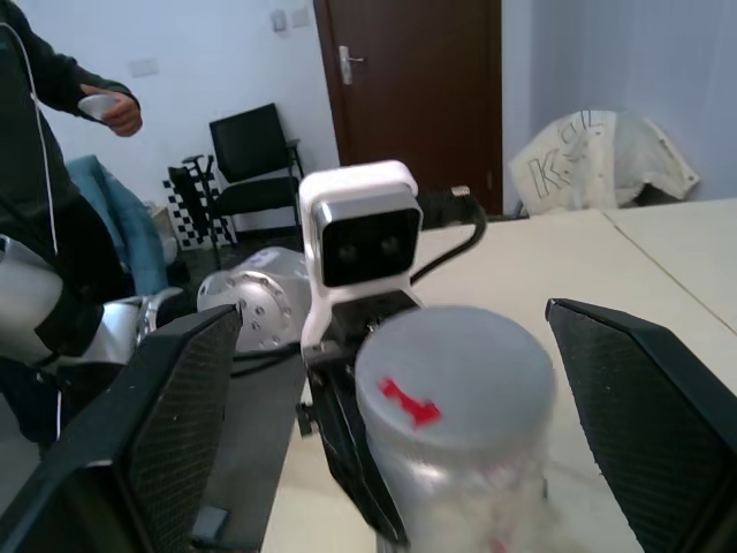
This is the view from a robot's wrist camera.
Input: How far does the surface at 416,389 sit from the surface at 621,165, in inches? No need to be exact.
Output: 48 inches.
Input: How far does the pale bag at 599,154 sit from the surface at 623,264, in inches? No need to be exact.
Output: 28 inches.
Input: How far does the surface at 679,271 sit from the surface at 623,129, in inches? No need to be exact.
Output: 30 inches.
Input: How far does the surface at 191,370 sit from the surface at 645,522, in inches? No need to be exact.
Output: 3 inches.
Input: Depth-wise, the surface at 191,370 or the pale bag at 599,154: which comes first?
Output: The surface at 191,370.
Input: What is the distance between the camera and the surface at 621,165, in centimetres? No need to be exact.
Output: 111 centimetres.
